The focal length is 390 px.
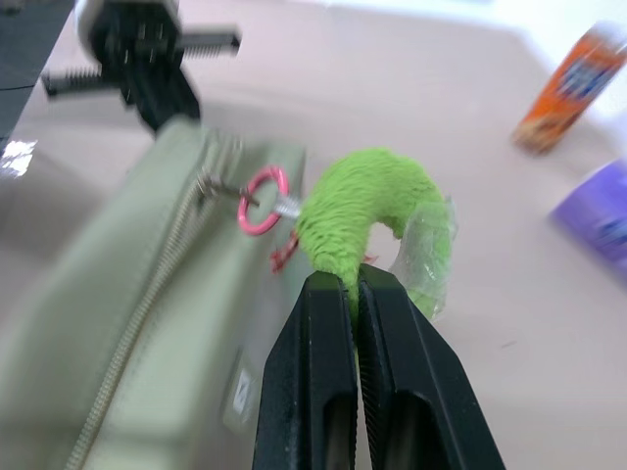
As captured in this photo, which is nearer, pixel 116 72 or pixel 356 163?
pixel 356 163

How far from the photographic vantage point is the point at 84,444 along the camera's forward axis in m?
0.111

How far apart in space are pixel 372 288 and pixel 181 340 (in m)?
0.074

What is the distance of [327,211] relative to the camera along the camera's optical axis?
3.97 inches

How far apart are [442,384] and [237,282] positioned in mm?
91

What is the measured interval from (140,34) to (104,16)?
2.1 cm

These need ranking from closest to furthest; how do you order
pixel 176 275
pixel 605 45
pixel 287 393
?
pixel 287 393
pixel 176 275
pixel 605 45

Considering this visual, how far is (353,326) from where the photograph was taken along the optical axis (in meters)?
0.085

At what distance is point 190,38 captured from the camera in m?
0.242

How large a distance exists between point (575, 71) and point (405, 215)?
417mm

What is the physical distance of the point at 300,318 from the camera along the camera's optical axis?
2.90 inches

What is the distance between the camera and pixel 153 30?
0.733ft

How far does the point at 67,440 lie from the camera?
111 mm

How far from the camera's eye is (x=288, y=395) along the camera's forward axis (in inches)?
2.38

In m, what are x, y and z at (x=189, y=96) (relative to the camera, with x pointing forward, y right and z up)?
(0.227, -0.069, 0.080)

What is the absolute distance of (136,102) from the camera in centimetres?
22.1

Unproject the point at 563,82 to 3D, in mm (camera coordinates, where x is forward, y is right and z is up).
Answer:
(415, 278, 163)

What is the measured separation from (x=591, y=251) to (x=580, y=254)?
0.015m

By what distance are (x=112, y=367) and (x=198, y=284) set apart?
0.037m

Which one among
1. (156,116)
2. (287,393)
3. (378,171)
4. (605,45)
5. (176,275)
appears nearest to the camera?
(287,393)

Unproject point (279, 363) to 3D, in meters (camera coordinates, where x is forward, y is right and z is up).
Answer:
(0.066, -0.005, -0.022)

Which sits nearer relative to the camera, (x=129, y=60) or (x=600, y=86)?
(x=129, y=60)
